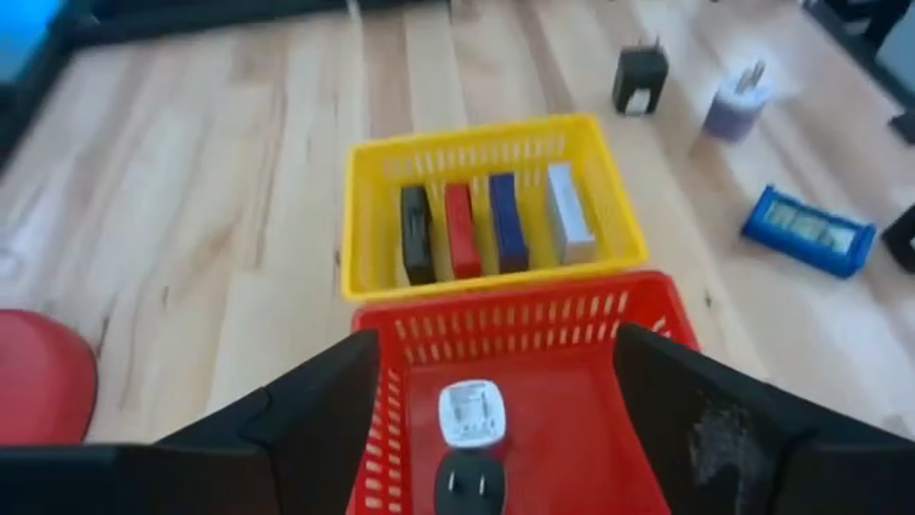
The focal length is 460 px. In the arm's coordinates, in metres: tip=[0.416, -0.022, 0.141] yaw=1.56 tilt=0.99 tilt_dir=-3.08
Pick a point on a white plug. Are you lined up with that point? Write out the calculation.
White plug: pixel (469, 415)
Where the gripper would land, going straight down: (516, 477)
Offset right in the picture ≈ -0.019 m
Offset up in the picture ≈ 0.019 m
Picture right, in the arm's axes = (cos(yaw), sin(yaw)) = (cos(1.56), sin(1.56)) = (0.011, 1.000)
Picture up, in the arm's axes = (-sin(yaw), cos(yaw)) = (-1.000, 0.011)
Move = offset right × picture right + offset up × picture up = -0.019 × (0.011, 1.000) + 0.019 × (-1.000, 0.011) = (-0.019, -0.019) m
Goal = tip + move = (0.416, -0.022) + (-0.019, -0.019) = (0.397, -0.041) m
Distance to move = √((-0.019)² + (-0.019)²) = 0.027 m
Lined up (within 0.02 m)? 0.027 ≥ 0.02, so no
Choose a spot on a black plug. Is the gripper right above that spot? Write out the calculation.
Black plug: pixel (469, 485)
Where the gripper would land, going straight down: (516, 477)
Offset right in the picture ≈ -0.020 m
Offset up in the picture ≈ -0.010 m
Picture right, in the arm's axes = (cos(yaw), sin(yaw)) = (cos(1.56), sin(1.56)) = (0.011, 1.000)
Picture up, in the arm's axes = (-sin(yaw), cos(yaw)) = (-1.000, 0.011)
Move = offset right × picture right + offset up × picture up = -0.020 × (0.011, 1.000) + (-0.010) × (-1.000, 0.011) = (0.010, -0.020) m
Goal = tip + move = (0.416, -0.022) + (0.010, -0.020) = (0.426, -0.042) m
Distance to move = √(0.010² + (-0.020)²) = 0.022 m
Lined up (within 0.02 m)? 0.022 ≥ 0.02, so no
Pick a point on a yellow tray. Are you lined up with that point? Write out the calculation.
Yellow tray: pixel (375, 169)
Where the gripper would land, going straight down: (516, 477)
Offset right in the picture ≈ -0.076 m
Offset up in the picture ≈ 0.173 m
Picture right, in the arm's axes = (cos(yaw), sin(yaw)) = (cos(1.56), sin(1.56)) = (0.011, 1.000)
Picture up, in the arm's axes = (-sin(yaw), cos(yaw)) = (-1.000, 0.011)
Move = offset right × picture right + offset up × picture up = -0.076 × (0.011, 1.000) + 0.173 × (-1.000, 0.011) = (-0.174, -0.074) m
Goal = tip + move = (0.416, -0.022) + (-0.174, -0.074) = (0.242, -0.096) m
Distance to move = √((-0.174)² + (-0.074)²) = 0.189 m
Lined up (within 0.02 m)? 0.189 ≥ 0.02, so no
